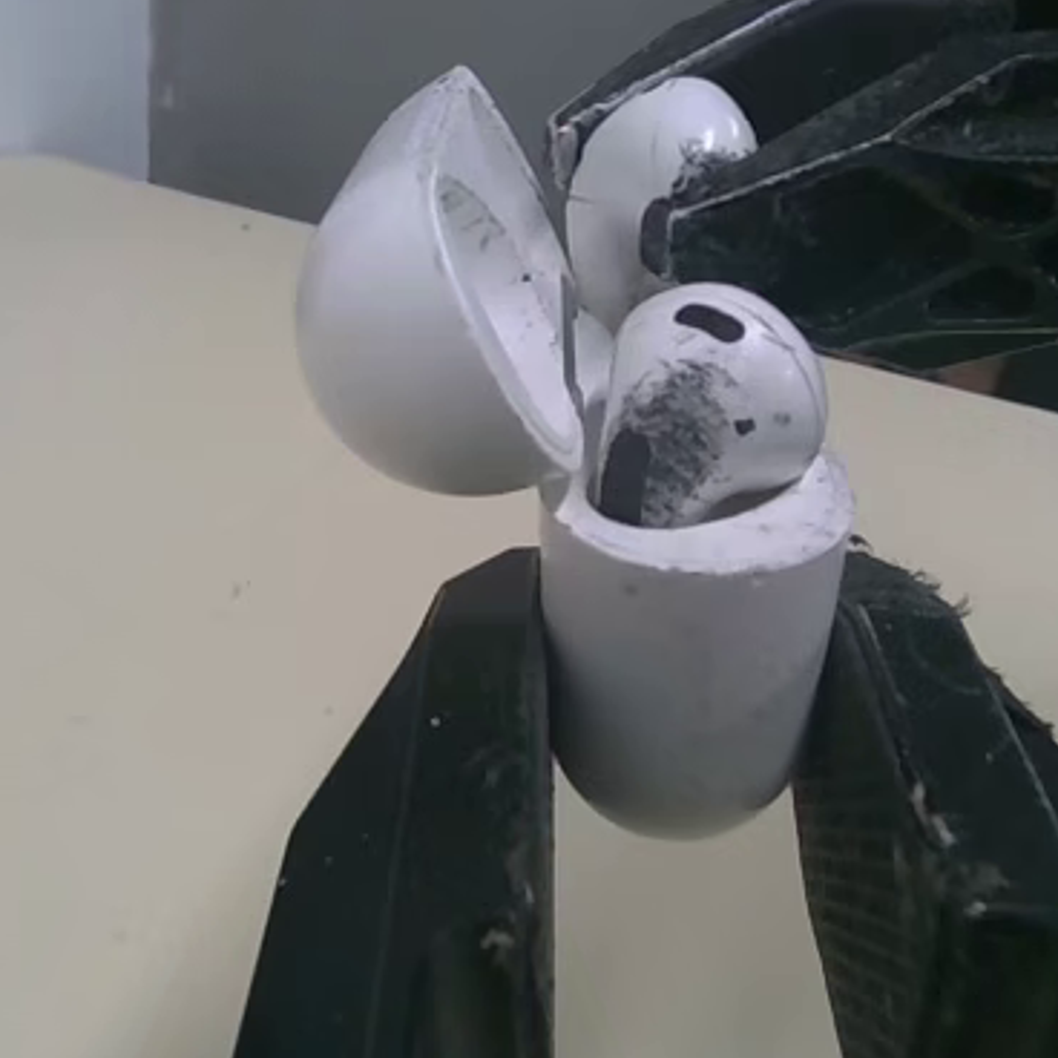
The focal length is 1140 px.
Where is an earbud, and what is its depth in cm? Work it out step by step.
Pixel: (717, 415)
Edge pixels: (701, 523), (732, 289)
Span in pixels = sqrt((732 - 701)^2 + (523 - 289)^2) = 236 px
True span: about 1.4 cm
Distance = focal length * true span / span in pixels = 1140 * 1.4 / 236 = 6.8 cm
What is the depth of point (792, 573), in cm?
6.8
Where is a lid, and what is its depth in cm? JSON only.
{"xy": [435, 294], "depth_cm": 6.4}
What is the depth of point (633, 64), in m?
0.099
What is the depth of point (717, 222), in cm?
8.3
